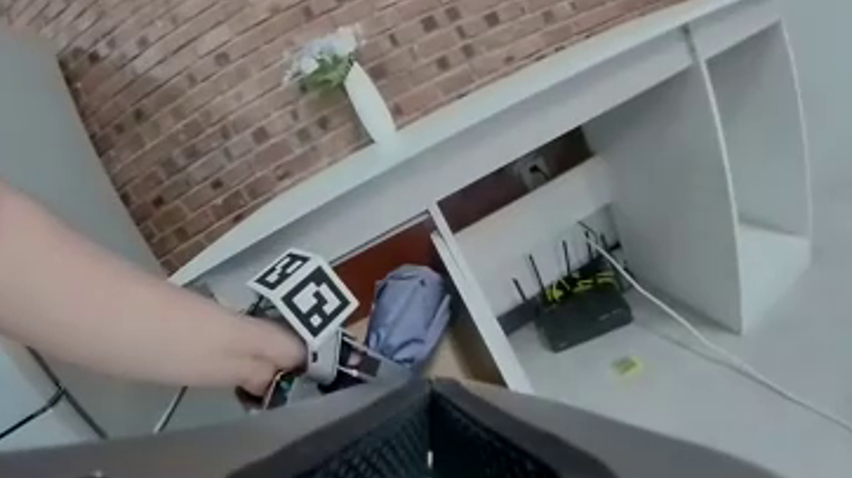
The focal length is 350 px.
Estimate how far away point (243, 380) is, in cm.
28.7
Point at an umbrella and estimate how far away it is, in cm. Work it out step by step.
Location: (405, 311)
Endpoints: (373, 306), (446, 325)
Span in the image = sqrt((446 - 373)**2 + (325 - 306)**2) = 75 px
Physical span ~ 9.1 cm
Depth = focal length * physical span / span in the image = 350 * 9.1 / 75 = 42.5 cm
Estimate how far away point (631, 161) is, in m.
0.808
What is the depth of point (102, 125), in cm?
81.1
